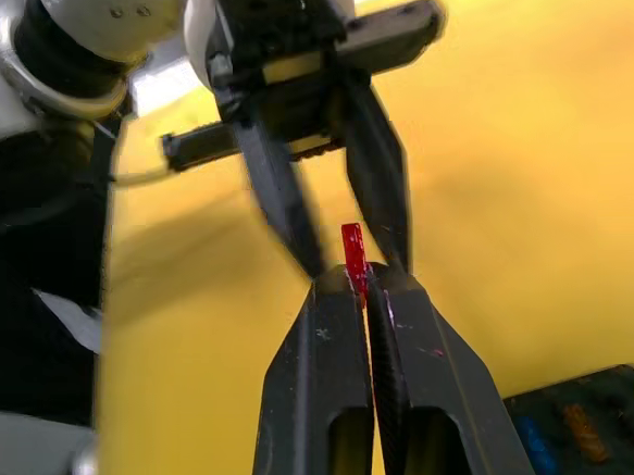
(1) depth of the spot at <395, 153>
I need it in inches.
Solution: about 5.3 in
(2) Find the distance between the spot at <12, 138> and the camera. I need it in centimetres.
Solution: about 22.1 cm
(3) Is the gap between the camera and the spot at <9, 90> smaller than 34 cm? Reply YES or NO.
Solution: YES
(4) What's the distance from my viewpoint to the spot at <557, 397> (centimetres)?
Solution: about 15.1 cm
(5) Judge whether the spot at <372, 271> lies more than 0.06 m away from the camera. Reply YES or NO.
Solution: YES
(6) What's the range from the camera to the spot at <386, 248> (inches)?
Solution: about 4.8 in
